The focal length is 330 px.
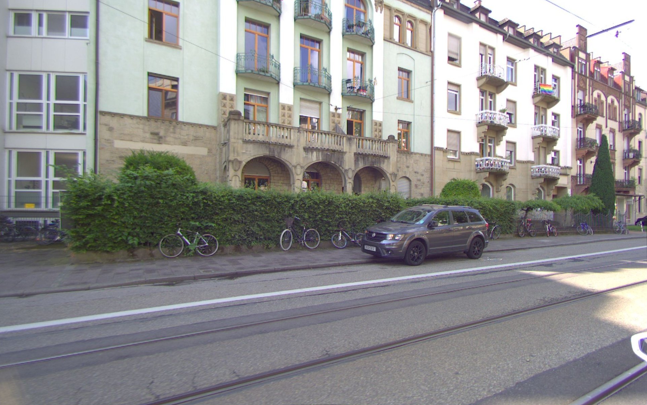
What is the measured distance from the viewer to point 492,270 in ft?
27.1

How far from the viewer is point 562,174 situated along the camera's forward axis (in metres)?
33.1

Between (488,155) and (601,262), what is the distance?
56.2 ft

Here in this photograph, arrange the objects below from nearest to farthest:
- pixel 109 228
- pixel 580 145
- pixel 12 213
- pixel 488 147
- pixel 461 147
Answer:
pixel 109 228 < pixel 12 213 < pixel 461 147 < pixel 488 147 < pixel 580 145

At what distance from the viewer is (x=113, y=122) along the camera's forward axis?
14367 mm

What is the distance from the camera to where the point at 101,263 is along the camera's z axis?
333 inches

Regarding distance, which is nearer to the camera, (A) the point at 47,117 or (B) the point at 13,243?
(B) the point at 13,243

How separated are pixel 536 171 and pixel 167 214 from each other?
3087cm

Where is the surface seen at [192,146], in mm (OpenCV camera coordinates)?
(-6245, -2564, 15936)

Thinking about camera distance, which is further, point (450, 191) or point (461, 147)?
point (461, 147)

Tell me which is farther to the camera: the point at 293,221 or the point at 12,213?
the point at 12,213

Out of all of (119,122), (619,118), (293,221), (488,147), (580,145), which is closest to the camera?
(293,221)

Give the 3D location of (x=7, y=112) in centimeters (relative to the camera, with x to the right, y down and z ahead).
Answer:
(-1563, -430, 1657)

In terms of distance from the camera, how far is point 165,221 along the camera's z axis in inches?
393

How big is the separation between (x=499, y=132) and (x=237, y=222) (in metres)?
24.1

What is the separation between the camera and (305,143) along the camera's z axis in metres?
16.8

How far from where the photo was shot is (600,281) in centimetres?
700

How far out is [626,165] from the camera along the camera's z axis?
136 feet

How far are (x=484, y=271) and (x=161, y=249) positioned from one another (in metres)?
8.78

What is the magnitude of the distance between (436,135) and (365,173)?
7234 mm

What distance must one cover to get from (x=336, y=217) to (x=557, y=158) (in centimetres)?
3085

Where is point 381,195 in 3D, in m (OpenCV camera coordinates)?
(2.46, -0.28, 14.03)

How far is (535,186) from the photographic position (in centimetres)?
3170
